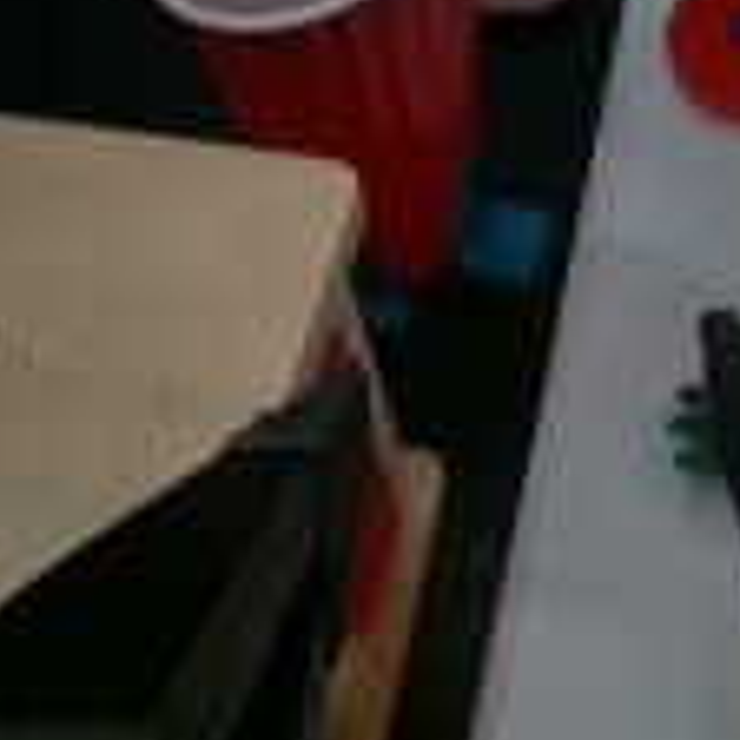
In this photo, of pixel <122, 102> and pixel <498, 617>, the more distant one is pixel <122, 102>.
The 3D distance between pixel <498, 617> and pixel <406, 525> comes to 3.1 cm.
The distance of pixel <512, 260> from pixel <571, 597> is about 9.0 cm.
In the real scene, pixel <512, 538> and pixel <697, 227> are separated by 9.7 cm, point to point.
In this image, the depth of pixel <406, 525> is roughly 28.9 cm.
